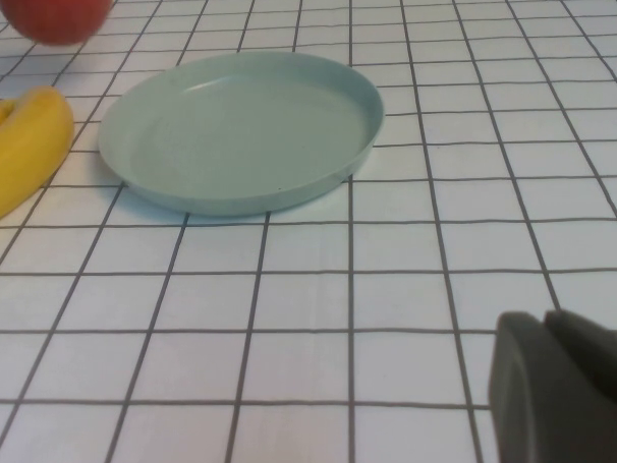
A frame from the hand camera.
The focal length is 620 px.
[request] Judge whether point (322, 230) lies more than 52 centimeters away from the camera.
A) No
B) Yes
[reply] A
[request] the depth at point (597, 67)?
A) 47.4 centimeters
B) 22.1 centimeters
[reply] A
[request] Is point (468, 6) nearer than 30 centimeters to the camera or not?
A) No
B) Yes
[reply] A
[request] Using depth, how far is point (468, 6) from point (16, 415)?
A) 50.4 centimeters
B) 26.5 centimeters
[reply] A
